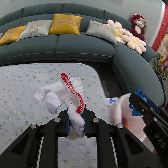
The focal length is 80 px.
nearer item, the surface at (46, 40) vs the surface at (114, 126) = surface at (114, 126)
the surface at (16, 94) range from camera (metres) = 0.256
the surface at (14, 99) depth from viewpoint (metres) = 0.242
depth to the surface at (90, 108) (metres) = 0.303
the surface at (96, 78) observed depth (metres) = 0.410
